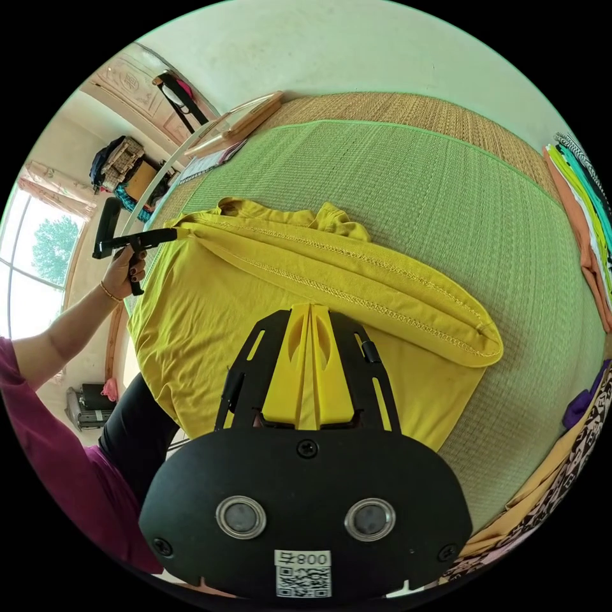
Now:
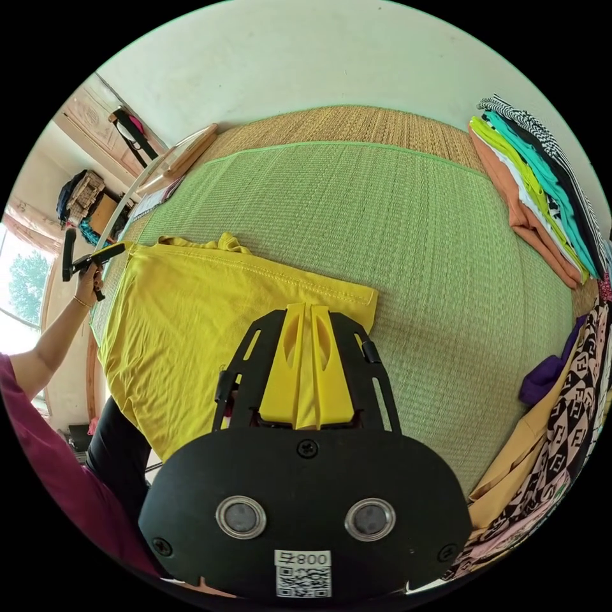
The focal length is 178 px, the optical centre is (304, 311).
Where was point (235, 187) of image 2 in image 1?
[325, 155]
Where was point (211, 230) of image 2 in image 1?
[298, 198]
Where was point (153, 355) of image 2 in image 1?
[208, 339]
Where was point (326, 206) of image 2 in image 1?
[446, 202]
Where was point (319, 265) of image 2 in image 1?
[448, 266]
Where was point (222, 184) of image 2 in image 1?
[305, 150]
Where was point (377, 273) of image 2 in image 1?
[498, 288]
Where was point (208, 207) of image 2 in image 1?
[290, 172]
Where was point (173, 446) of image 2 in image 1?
hidden
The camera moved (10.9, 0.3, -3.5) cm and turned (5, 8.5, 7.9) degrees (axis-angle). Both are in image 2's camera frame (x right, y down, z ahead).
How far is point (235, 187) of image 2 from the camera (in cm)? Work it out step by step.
In image 1: (325, 155)
Lens distortion: too large to triangulate
Estimated depth ≈ 31.0 cm
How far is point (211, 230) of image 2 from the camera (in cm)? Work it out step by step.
In image 1: (298, 198)
Lens distortion: too large to triangulate
Estimated depth ≈ 29.4 cm
